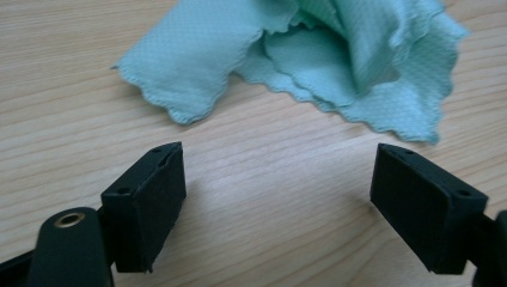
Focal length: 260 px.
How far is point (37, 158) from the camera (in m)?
0.110
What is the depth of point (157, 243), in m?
0.070
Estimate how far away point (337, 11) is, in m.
0.132
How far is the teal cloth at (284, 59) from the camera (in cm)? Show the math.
Actual span ≈ 14.7 cm
Endpoints: (132, 48), (450, 72)
Span in the image = sqrt((450 - 132)^2 + (72 - 48)^2) = 319 px
Distance from the camera = focal length * actual span / span in the image = 260 * 14.7 / 319 = 12.0 cm
